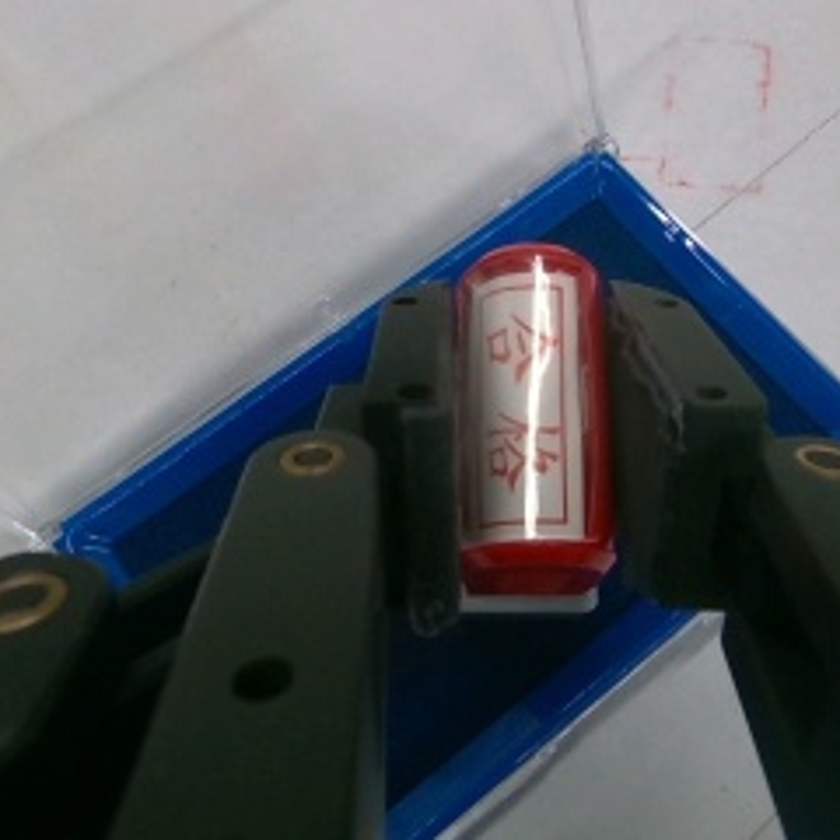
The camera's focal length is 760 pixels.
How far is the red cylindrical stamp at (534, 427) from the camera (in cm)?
10.8
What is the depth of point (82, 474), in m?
0.16
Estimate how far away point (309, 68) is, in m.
0.19
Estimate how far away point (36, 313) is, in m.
0.17
